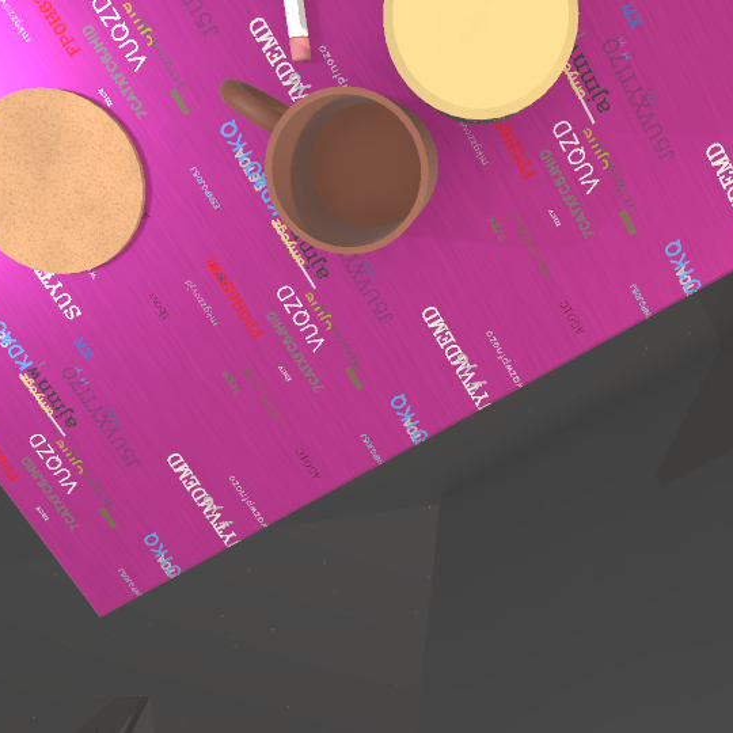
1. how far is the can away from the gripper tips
approx 26.2 cm
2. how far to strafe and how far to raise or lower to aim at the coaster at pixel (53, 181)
Slide 20.5 cm to the left and 5.3 cm up.
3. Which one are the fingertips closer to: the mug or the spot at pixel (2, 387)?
That would be the mug.
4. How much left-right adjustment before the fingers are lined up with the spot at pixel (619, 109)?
Estimate: 8.6 cm to the right.
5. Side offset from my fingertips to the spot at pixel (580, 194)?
Estimate: 6.8 cm to the right.
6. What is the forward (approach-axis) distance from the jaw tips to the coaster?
That'd be 34.9 cm.
